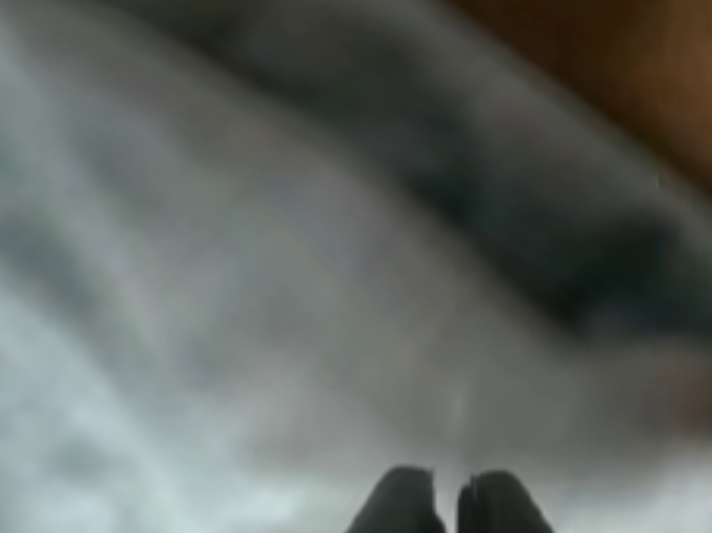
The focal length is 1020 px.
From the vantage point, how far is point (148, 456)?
0.169 m

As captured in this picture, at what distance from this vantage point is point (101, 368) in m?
0.167

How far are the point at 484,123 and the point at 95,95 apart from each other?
2.28 inches

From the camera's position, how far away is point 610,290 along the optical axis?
0.455 feet

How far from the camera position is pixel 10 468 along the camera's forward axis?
183 millimetres

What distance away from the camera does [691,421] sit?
0.133 meters

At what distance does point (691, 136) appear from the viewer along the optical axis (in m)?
0.138

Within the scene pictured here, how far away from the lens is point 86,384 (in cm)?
17.0

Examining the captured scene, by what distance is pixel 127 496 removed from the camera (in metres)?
0.173

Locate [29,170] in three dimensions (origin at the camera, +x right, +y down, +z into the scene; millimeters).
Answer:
(-50, -15, 162)

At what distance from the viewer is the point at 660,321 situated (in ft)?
0.443

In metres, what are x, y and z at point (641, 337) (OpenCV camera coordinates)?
(0.038, 0.009, 0.135)

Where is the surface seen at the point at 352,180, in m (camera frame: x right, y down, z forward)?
(0.000, -0.013, 0.149)
